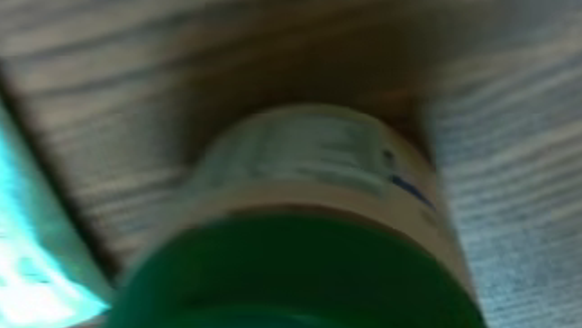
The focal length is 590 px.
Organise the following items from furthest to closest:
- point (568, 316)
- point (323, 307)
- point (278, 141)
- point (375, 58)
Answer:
point (568, 316) → point (375, 58) → point (278, 141) → point (323, 307)

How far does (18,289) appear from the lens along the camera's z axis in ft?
0.486

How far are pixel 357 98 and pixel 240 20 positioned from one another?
3.2 centimetres

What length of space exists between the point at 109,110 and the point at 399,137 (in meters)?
0.071

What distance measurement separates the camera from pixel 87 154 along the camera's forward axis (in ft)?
0.497

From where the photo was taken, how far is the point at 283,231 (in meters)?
0.078

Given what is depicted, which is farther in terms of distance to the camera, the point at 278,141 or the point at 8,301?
the point at 8,301

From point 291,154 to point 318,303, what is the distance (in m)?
0.045

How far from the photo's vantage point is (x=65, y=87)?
5.72 inches

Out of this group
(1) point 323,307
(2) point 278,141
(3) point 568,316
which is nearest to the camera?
(1) point 323,307

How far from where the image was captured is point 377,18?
0.436ft

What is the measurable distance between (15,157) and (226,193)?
0.232ft

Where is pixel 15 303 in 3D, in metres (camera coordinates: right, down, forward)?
(-0.071, 0.036, 0.150)

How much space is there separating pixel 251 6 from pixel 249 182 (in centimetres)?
5.5

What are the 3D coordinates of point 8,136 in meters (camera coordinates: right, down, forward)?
(-0.066, -0.006, 0.139)

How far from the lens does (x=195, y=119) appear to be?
5.73 inches

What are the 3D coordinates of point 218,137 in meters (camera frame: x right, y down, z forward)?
(-0.017, -0.006, 0.143)

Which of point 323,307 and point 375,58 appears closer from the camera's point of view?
point 323,307

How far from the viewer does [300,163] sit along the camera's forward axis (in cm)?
10.1

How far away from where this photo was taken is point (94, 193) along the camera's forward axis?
156 mm

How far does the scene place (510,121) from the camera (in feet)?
0.454

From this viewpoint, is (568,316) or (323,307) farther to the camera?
(568,316)

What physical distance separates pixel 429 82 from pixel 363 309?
0.083 metres
